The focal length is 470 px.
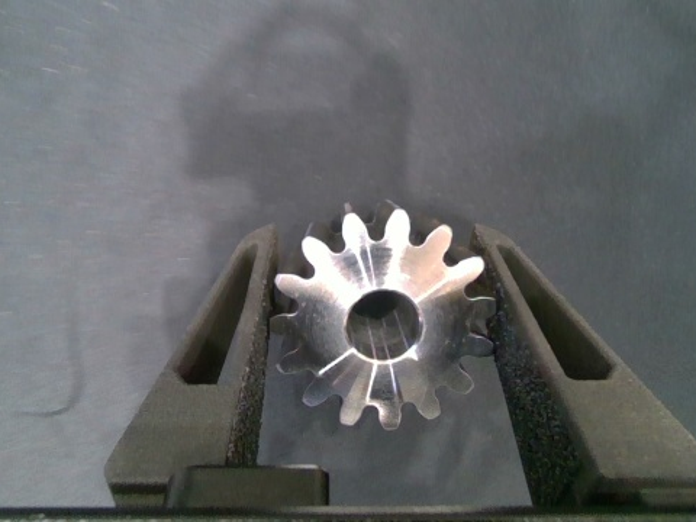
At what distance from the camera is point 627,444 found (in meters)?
0.067

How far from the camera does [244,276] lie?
3.85 inches

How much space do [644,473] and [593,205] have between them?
0.328 feet

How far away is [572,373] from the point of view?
87 millimetres

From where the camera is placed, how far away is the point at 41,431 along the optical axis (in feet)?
0.492

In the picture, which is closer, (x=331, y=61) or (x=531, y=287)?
(x=531, y=287)

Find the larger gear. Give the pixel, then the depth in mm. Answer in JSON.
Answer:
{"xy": [377, 322], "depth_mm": 117}

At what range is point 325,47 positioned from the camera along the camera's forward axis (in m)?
0.126

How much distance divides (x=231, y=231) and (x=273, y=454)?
79mm

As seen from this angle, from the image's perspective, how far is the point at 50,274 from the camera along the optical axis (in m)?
0.136

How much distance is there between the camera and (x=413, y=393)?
0.351ft

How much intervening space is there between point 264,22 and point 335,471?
0.145m

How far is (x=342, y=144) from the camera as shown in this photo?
13.3 cm

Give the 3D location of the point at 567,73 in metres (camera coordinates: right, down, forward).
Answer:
(0.061, -0.053, 0.134)

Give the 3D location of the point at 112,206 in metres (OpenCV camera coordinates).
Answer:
(-0.068, -0.016, 0.132)

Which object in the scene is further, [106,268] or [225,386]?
[106,268]

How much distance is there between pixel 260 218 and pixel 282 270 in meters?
0.040

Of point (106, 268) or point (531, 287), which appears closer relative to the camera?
point (531, 287)
